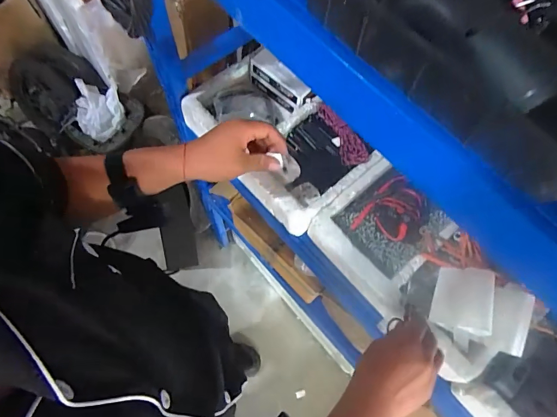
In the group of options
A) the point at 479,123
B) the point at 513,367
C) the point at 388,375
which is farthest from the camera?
the point at 513,367

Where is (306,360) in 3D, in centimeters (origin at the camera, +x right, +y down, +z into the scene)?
(10.2, 55.1, 135.1)

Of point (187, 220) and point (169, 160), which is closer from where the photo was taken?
point (169, 160)

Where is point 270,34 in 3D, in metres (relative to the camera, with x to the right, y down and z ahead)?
(-0.006, -0.140, 0.299)

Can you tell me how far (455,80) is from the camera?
0.658ft

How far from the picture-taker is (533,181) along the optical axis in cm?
20.7

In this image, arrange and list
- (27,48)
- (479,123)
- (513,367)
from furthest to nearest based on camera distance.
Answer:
(27,48) > (513,367) > (479,123)

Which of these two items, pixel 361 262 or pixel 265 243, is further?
pixel 265 243

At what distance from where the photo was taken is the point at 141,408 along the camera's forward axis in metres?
0.284

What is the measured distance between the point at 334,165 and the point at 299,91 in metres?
0.140

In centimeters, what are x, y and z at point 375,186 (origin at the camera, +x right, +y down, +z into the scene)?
(16.3, -3.7, 62.6)

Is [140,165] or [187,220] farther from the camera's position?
[187,220]

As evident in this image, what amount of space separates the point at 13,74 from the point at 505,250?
5.928ft

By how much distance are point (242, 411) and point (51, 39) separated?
151.8 cm

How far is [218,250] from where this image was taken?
1463 millimetres

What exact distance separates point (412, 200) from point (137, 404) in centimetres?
47.6

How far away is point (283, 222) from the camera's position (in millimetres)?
619

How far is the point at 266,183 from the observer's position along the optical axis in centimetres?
59.0

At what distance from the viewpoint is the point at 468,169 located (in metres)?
0.238

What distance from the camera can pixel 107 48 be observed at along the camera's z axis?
45.67 inches

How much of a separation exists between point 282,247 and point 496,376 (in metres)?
0.440

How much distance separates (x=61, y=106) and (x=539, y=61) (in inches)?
65.34

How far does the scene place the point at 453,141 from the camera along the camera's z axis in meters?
0.231
